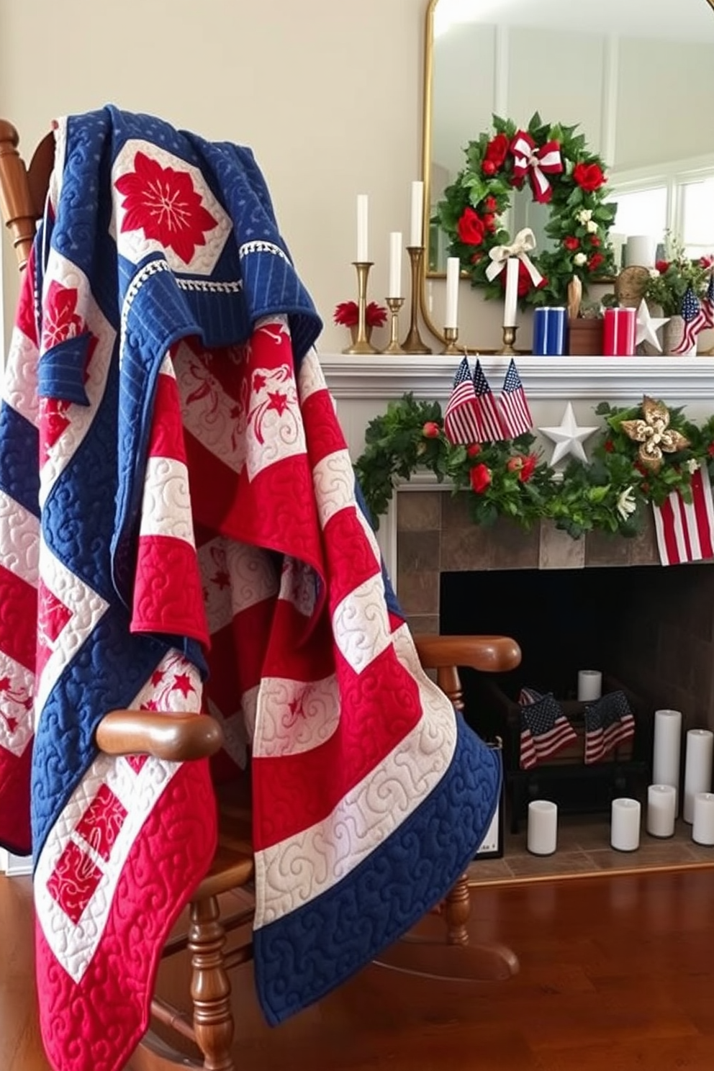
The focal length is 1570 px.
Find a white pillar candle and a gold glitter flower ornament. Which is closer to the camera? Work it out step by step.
White pillar candle: pixel (667, 748), depth ≈ 385.0 cm
Gold glitter flower ornament: pixel (654, 435), depth ≈ 344.8 cm
Compare the depths: 344.8 < 385.0
Closer to the camera: gold glitter flower ornament
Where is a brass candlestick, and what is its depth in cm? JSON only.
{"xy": [415, 284], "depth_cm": 353.1}
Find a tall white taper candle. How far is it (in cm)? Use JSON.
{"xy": [452, 292], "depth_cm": 342.8}
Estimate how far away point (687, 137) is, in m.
3.662
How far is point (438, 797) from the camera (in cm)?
280.4
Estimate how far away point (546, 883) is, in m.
3.573
